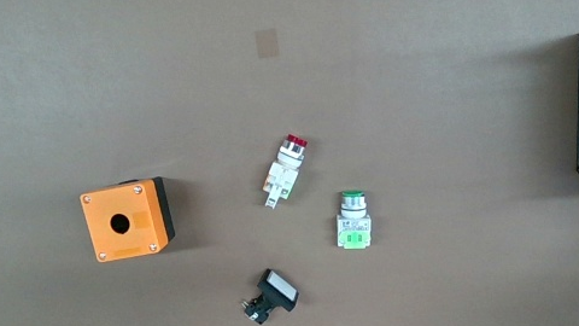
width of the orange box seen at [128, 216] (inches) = 3.5
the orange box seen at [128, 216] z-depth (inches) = 19.7
